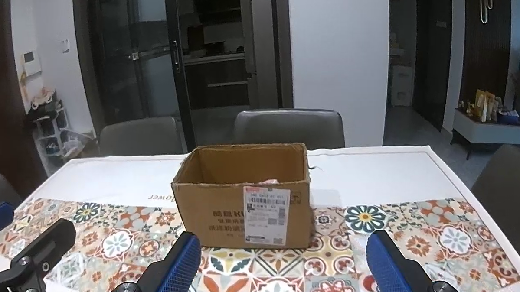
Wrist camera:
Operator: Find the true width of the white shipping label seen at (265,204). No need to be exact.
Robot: To grasp the white shipping label seen at (265,204), the gripper must open about 7 cm.
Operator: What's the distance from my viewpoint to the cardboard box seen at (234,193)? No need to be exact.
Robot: From where the picture was taken, the cardboard box seen at (234,193) is about 42 cm away.
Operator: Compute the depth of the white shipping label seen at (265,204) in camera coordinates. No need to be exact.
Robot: The white shipping label seen at (265,204) lies at roughly 42 cm from the camera.
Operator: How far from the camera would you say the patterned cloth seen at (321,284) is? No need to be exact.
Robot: The depth of the patterned cloth seen at (321,284) is 40 cm.
